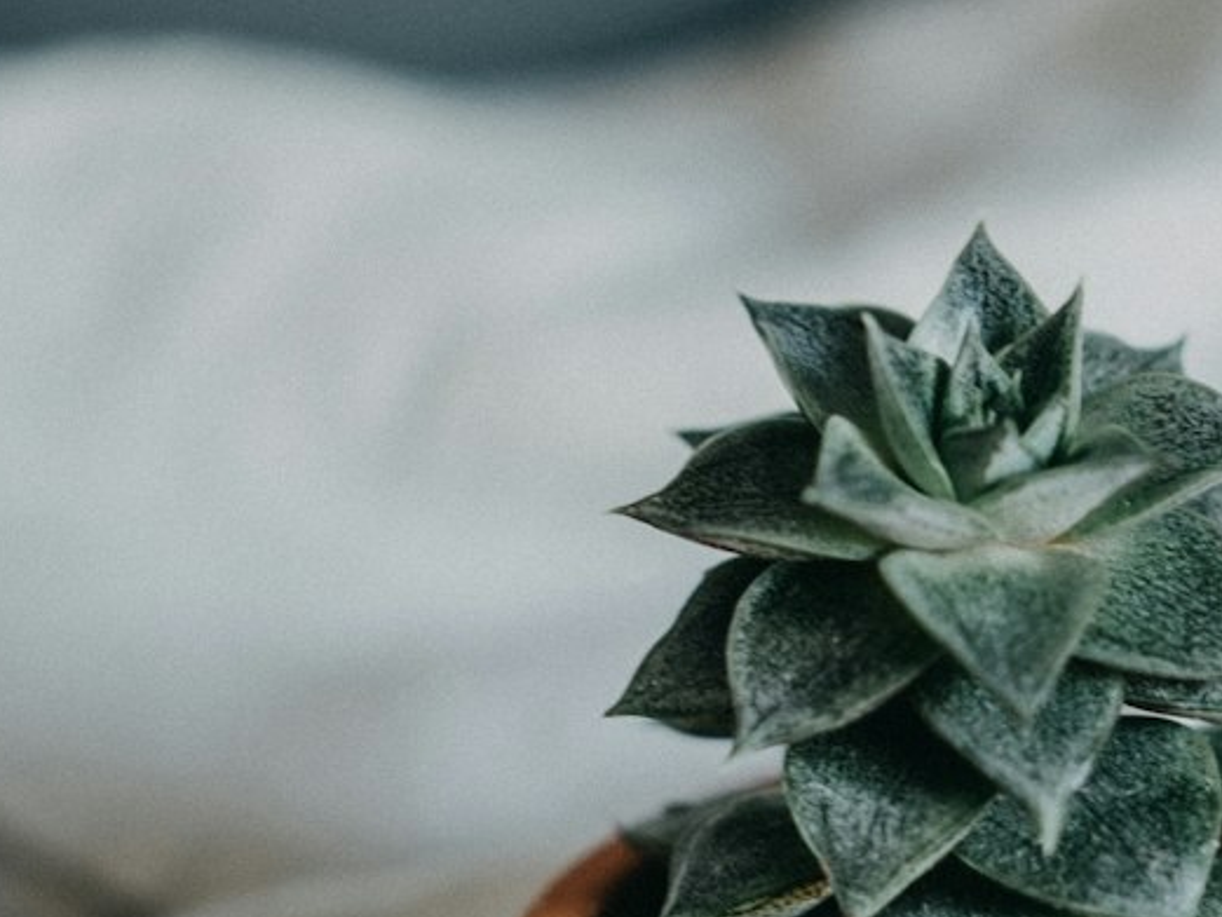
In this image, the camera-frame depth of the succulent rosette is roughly 19 cm.
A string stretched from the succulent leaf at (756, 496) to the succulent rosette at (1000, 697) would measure 2 cm.
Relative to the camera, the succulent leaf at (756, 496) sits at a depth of 20 cm.
